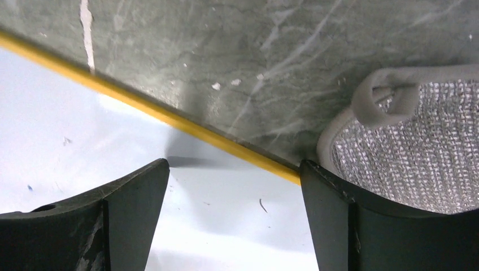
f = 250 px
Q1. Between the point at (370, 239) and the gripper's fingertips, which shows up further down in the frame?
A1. the point at (370, 239)

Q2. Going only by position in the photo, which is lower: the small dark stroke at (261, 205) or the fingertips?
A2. the small dark stroke at (261, 205)

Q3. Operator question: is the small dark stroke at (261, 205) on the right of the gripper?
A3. yes

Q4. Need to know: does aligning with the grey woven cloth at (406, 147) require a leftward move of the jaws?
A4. no

